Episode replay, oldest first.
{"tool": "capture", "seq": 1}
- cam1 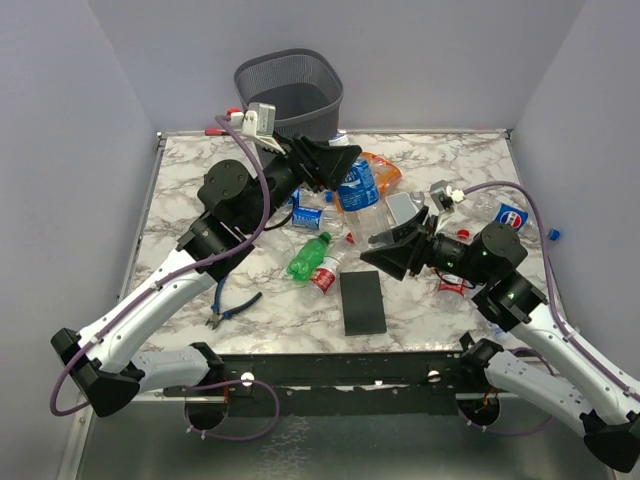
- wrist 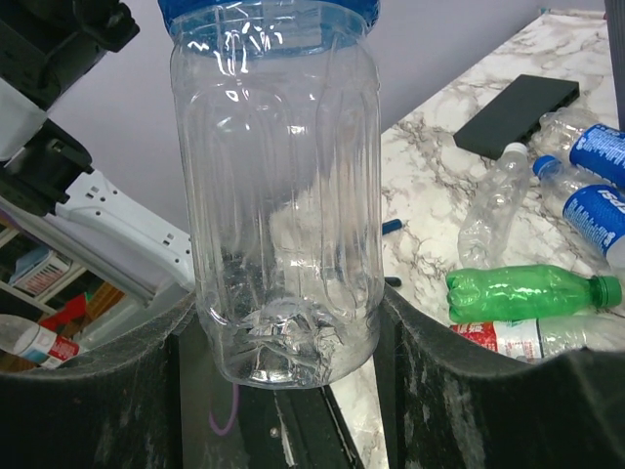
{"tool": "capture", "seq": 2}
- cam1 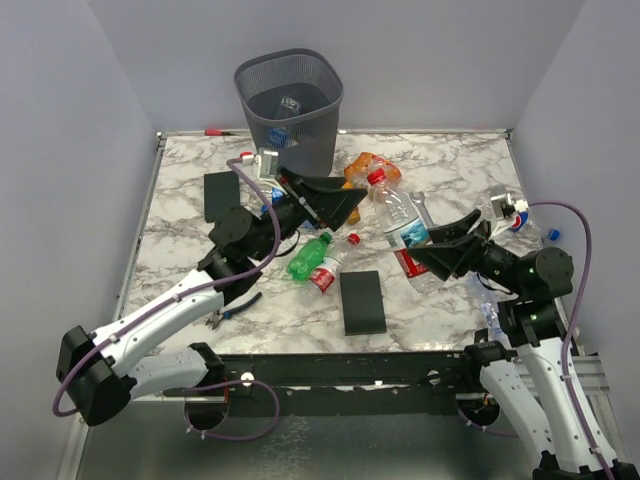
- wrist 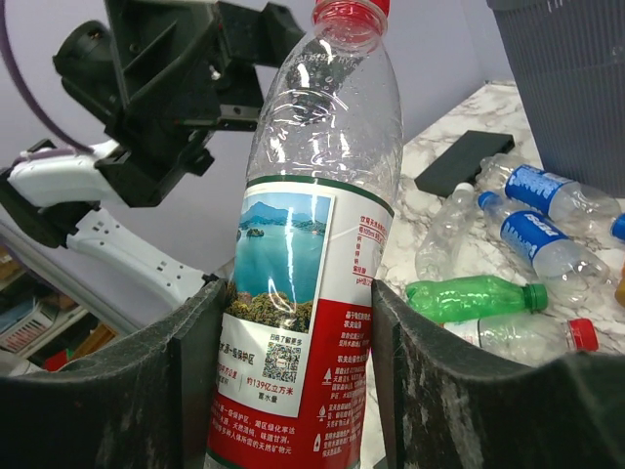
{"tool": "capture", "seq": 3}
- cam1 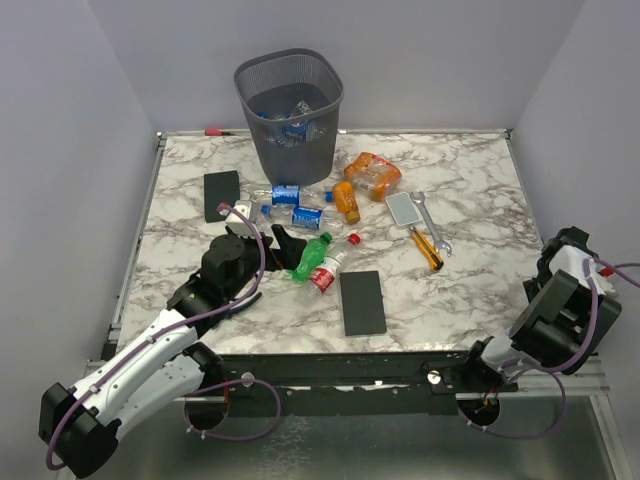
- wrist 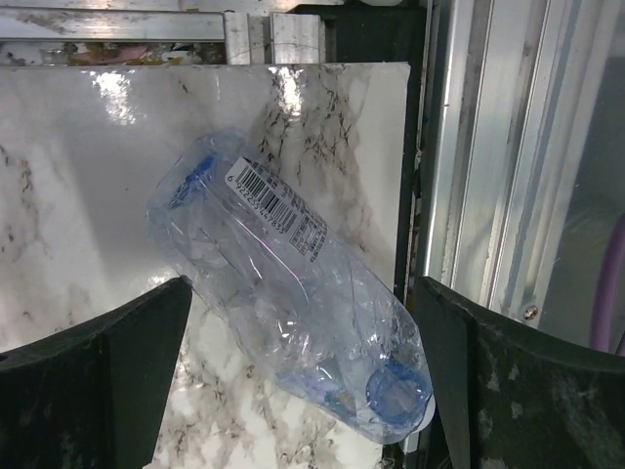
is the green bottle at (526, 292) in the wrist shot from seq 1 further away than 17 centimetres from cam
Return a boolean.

True

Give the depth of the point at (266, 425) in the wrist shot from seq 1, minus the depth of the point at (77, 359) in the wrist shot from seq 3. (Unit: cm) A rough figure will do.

42 centimetres.

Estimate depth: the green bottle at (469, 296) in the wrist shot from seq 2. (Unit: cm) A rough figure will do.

45 centimetres.

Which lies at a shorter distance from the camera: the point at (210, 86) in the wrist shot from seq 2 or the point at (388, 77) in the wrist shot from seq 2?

The point at (388, 77) in the wrist shot from seq 2.

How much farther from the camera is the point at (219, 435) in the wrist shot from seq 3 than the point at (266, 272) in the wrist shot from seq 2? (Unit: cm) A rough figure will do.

9 centimetres.

